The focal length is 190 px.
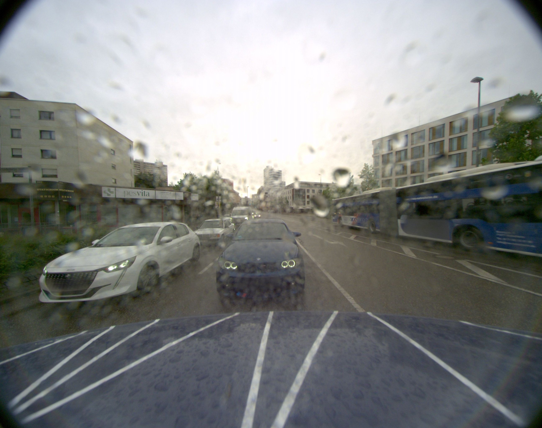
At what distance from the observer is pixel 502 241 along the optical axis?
19.4 feet

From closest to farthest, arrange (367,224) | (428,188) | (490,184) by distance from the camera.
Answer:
1. (490,184)
2. (428,188)
3. (367,224)

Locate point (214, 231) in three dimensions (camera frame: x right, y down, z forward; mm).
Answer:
(-3058, 838, 10188)

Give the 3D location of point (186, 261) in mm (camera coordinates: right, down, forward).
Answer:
(-2617, 1391, 5796)

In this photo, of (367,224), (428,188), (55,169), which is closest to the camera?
(428,188)

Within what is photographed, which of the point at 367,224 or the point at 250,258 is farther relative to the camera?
the point at 367,224

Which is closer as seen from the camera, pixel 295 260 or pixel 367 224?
pixel 295 260

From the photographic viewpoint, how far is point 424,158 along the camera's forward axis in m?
41.6

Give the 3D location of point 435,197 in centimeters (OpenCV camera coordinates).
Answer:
(679, -76, 790)

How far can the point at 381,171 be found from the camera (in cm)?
4957

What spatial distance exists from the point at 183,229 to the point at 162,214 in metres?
15.9

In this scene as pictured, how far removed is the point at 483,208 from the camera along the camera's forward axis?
7.05 m

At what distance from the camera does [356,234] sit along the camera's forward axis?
13.5 meters

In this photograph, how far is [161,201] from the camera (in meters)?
18.5

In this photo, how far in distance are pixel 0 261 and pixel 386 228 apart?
14.5m

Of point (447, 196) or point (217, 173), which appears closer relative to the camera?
point (447, 196)

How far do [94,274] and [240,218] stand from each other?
1707 cm

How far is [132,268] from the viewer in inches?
144

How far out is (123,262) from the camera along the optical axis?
362 cm

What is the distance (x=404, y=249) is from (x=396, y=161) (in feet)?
158

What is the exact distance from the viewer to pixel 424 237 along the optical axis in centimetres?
864

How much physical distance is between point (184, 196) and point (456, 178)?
21071 mm

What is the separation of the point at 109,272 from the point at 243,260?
7.64 ft
